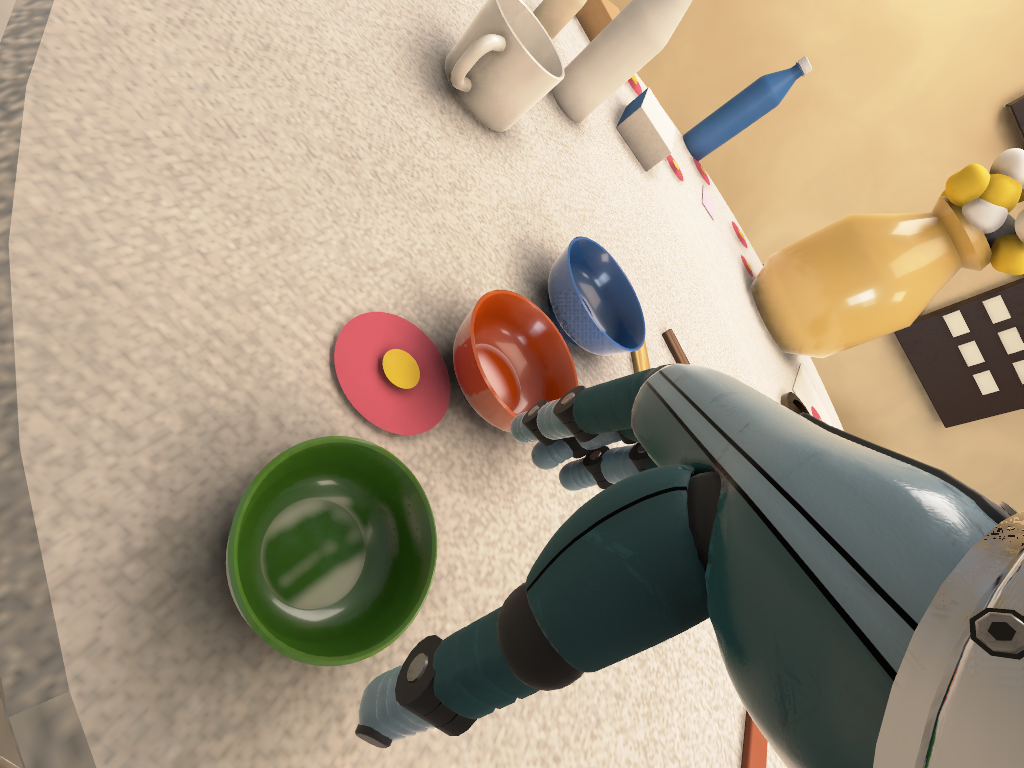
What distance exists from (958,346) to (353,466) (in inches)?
116.15

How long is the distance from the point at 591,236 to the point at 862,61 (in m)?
2.240

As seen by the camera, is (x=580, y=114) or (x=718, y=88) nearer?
(x=580, y=114)

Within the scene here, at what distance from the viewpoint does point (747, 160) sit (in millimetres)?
2271

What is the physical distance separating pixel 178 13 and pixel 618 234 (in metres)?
0.474

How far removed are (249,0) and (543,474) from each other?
0.355 metres

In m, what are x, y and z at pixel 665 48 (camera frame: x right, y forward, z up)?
(0.699, 2.190, 1.529)

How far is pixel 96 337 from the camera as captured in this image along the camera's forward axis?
0.178 m

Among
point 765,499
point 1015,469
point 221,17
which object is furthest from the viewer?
point 1015,469

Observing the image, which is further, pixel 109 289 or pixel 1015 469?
pixel 1015 469

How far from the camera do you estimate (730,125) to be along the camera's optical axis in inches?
44.37

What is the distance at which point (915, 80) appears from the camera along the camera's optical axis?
1911 mm

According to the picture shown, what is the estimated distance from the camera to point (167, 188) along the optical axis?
0.715 ft

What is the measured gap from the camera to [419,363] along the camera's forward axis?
0.927 feet

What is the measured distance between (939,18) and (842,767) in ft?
9.010

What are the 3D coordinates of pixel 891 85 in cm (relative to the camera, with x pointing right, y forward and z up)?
(153.6, 194.6, 120.8)

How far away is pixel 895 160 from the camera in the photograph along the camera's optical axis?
6.738ft

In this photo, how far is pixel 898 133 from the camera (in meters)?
2.008

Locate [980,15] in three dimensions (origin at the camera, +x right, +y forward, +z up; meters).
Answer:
(1.715, 1.760, 1.349)

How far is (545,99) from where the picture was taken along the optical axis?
61.0 centimetres

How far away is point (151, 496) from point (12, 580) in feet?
0.129

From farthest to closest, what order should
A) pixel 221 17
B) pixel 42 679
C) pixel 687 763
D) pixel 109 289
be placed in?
pixel 687 763, pixel 221 17, pixel 109 289, pixel 42 679

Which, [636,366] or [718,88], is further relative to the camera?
[718,88]
